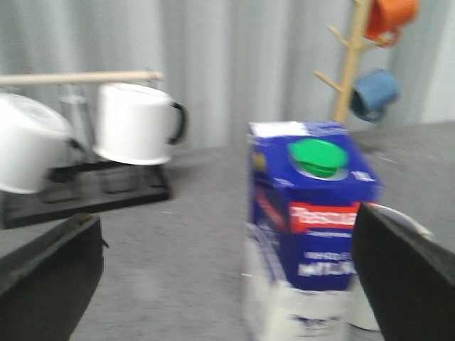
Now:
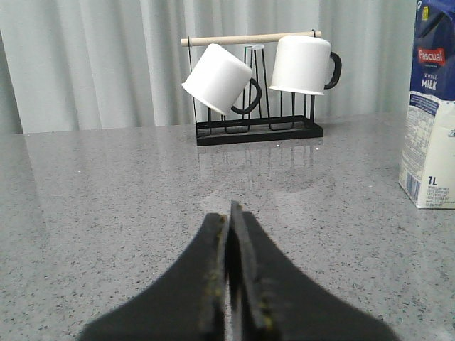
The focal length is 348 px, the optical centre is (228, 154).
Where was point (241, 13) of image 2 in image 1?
[62, 28]
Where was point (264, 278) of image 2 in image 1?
on the gripper
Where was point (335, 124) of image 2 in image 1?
[188, 168]
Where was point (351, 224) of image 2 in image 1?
out of view
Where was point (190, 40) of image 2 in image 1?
out of view
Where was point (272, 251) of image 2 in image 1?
on the gripper
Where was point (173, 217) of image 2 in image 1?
out of view
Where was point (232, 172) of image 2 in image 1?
hidden
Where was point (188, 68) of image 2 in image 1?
out of view
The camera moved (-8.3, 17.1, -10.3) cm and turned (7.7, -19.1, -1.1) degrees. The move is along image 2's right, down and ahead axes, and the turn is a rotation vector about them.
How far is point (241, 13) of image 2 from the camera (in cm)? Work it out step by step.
Match in image 1: (62, 28)
Lens distortion: small
Corrected for the turn = (62, 28) rotated by (-7.7, 19.1, 1.1) degrees = (194, 86)
Shift in y = 86 - 13 = 73 px
Pixels from centre = 86 - 154 = -68 px
Depth = (focal length · move down - pixels from centre · move ahead) / shift = (348 · 17.1 - (-68) · (-10.3)) / 73 = (5950.8 - 700.4) / 73 = 5250.4 / 73 = 71.9 cm
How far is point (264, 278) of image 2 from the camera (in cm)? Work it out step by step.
Match in image 1: it moves with the camera, so can't triangulate
Estimated depth ≈ 7.1 cm
